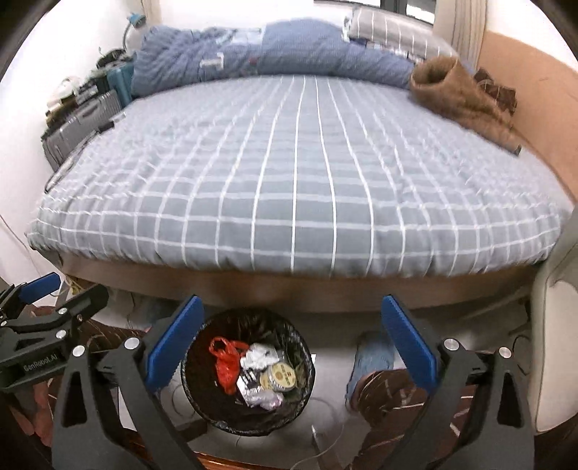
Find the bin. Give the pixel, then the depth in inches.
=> (307,362), 15.2 inches
